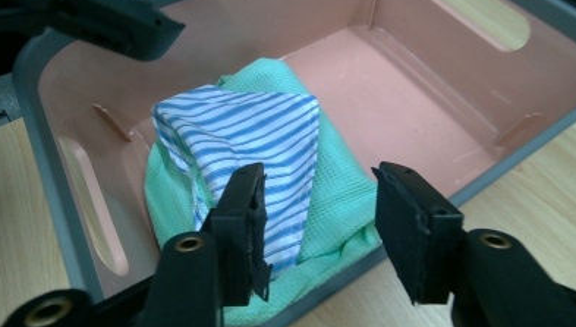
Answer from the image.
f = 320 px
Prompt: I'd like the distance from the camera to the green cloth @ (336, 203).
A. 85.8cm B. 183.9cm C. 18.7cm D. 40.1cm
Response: C.

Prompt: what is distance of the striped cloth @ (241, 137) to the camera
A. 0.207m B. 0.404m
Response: A.

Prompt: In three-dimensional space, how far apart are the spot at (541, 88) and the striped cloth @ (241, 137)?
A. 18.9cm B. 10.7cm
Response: A.

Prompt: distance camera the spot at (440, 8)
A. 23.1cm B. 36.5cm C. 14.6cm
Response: A.

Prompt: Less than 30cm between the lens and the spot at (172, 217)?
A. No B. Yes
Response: B.

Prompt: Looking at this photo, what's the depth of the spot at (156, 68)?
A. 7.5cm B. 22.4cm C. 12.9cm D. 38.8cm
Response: B.

